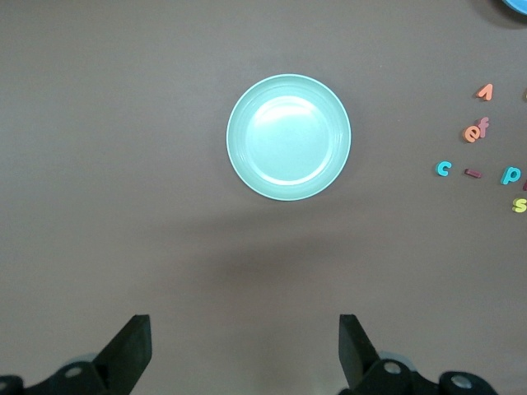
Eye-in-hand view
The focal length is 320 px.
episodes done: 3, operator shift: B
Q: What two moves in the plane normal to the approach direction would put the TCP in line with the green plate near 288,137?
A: Go 46 mm right and 134 mm up.
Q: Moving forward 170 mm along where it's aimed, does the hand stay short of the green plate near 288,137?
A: Yes.
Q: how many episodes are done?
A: 3 episodes
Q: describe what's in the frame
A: A turquoise plate sits on a plain grey surface with small colourful letters to the right, part of a blue object in the top right corner, and two black gripper fingers at the bottom.
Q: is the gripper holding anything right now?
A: No, it's empty.
